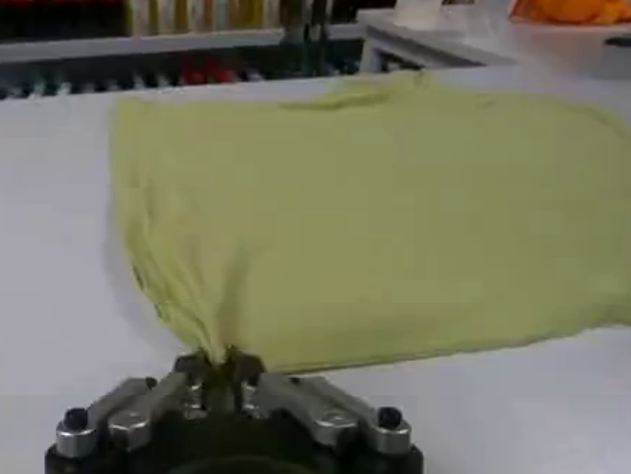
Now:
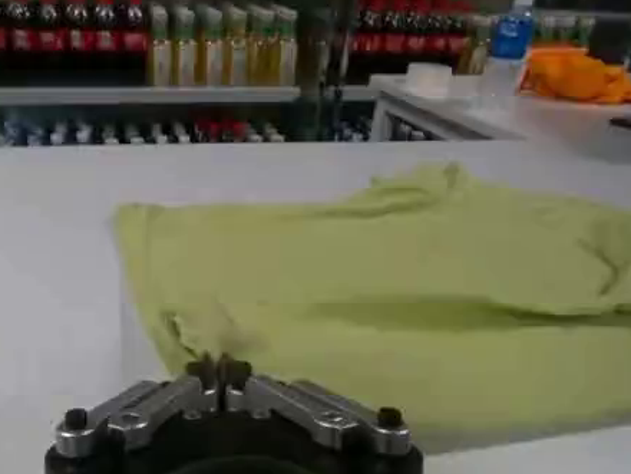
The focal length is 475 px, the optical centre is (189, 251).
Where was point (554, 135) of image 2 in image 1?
[549, 59]
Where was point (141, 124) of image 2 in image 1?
[122, 79]
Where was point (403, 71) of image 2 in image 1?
[392, 4]
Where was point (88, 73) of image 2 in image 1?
[62, 25]
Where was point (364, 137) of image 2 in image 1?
[350, 74]
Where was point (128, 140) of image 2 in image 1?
[109, 89]
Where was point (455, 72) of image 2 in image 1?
[445, 2]
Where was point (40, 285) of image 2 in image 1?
[29, 235]
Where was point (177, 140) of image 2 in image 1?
[160, 91]
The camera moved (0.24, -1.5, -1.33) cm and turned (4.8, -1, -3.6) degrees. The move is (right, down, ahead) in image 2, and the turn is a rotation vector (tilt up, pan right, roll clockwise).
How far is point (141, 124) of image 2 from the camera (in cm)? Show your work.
In image 1: (122, 79)
Lens distortion: small
With the camera's turn undone = (122, 79) rotated by (-4.8, 1, 3.6) degrees = (141, 120)
Shift in y = 120 - 124 = -4 px, too small to triangulate
Estimated depth: about 151.8 cm
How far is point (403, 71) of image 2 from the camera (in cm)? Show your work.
In image 1: (392, 4)
Lens distortion: small
With the camera's turn undone = (392, 4) rotated by (-4.8, 1, 3.6) degrees = (407, 64)
Shift in y = 64 - 71 = -7 px, too small to triangulate
Estimated depth: about 144.5 cm
